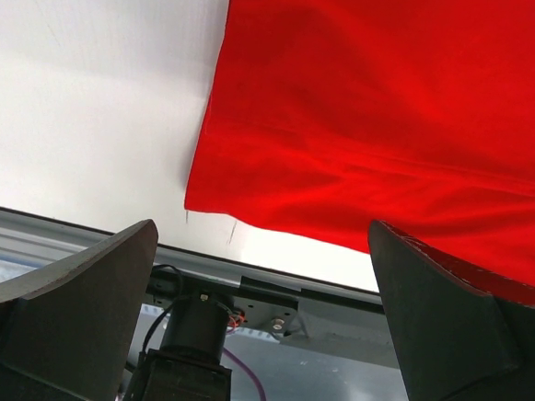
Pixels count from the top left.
- left or right from the jaws to the red fabric at <386, 88>: right
- the red fabric at <386, 88> along-axis offset from the gripper tips: 3 in
